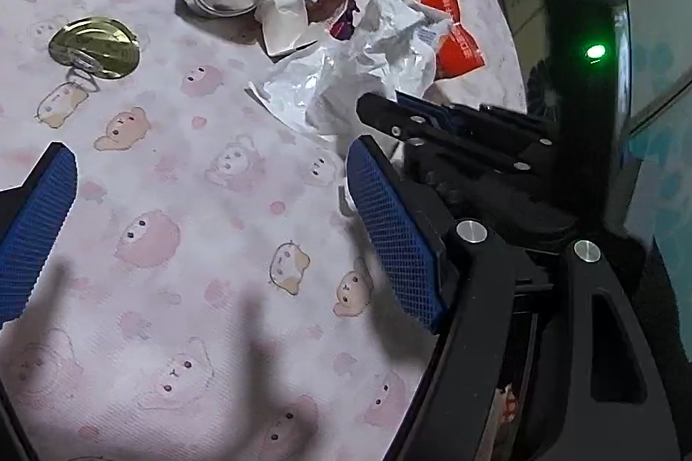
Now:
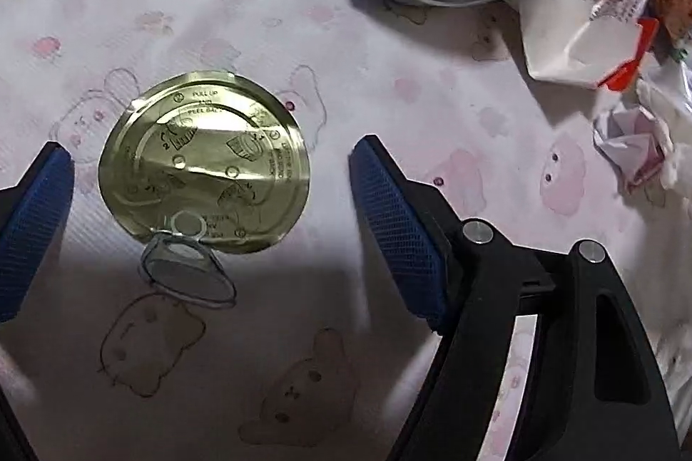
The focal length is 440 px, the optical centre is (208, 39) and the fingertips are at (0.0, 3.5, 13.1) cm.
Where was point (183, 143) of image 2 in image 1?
[86, 42]
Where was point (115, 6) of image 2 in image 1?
out of view
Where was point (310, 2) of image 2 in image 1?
[152, 8]
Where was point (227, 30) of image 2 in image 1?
[110, 12]
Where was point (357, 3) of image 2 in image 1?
[176, 12]
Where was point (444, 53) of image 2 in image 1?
[215, 35]
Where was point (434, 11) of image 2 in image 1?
[213, 18]
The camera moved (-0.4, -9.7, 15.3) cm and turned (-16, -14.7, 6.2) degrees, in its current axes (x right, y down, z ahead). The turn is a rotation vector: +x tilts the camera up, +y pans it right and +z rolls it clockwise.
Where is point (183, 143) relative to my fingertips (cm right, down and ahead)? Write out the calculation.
Same point in image 1: (86, 42)
Lens distortion: small
Corrected for the turn = (86, 42) rotated by (16, 14.7, -6.2) degrees = (195, -75)
Disparity in y = -75 - 143 = -218 px
Pixels from centre = -75 - 39 = -114 px
Depth = (focal length * move down - pixels from centre * move ahead) / disparity = (440 * (-9.7) - (-114) * 15.3) / (-218) = (-4268 - (-1744.2)) / (-218) = -2523.8 / (-218) = 11.6 cm
Right of the camera = (x - centre x) * depth / focal length = (183 - 208) * 11.6 / 440 = -0.7 cm
Down from the camera = (y - centre y) * depth / focal length = (143 - 39) * 11.6 / 440 = 2.7 cm
Offset = (right, down, depth) - fingertips = (-0.7, 2.7, 11.6) - (0.0, 3.5, 13.1) = (-0.7, -0.8, -1.5) cm
Between the fingers? maybe
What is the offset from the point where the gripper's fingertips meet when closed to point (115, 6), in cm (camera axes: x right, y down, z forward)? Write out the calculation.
Same point in image 1: out of view, so can't triangulate
Depth by eye: about 13.8 cm
Right of the camera = (x - centre x) * depth / focal length = (115 - 208) * 13.8 / 440 = -2.9 cm
Down from the camera = (y - centre y) * depth / focal length = (6 - 39) * 13.8 / 440 = -1.0 cm
Offset = (right, down, depth) - fingertips = (-2.9, -1.0, 13.8) - (0.0, 3.5, 13.1) = (-2.9, -4.5, 0.7) cm
Between the fingers? no
